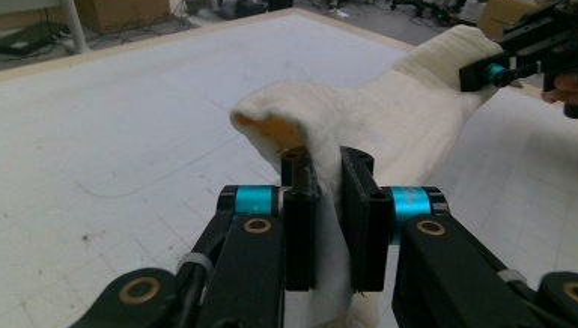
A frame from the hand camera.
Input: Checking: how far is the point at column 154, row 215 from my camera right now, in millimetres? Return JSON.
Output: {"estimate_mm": 219}
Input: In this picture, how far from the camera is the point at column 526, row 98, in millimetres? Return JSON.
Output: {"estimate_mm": 421}
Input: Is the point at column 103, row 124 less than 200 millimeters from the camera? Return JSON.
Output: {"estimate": false}
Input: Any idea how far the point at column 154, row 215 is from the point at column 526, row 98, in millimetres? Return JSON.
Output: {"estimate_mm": 465}
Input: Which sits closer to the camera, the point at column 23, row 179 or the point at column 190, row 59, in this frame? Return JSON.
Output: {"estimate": "point at column 23, row 179"}
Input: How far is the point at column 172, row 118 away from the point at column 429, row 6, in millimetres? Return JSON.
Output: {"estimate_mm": 3631}
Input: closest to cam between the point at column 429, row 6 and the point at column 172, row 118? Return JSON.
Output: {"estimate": "point at column 172, row 118"}
